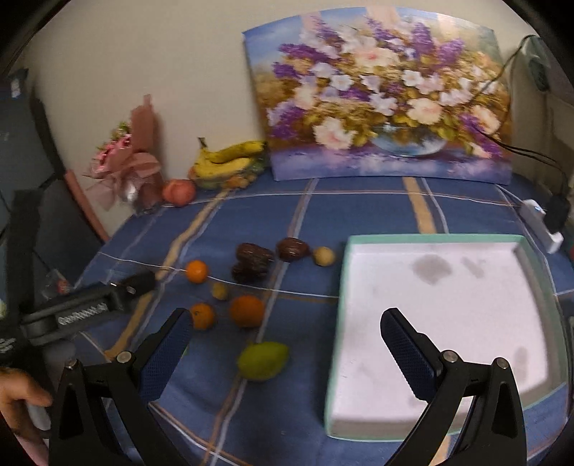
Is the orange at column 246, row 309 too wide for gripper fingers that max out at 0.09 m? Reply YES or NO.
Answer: NO.
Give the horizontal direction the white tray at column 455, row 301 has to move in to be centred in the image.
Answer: left
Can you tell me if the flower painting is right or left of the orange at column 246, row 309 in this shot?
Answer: right
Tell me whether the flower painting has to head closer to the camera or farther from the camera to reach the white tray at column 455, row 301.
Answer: closer
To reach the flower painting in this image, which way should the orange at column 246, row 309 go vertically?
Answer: up
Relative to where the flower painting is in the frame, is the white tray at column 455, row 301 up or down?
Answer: down
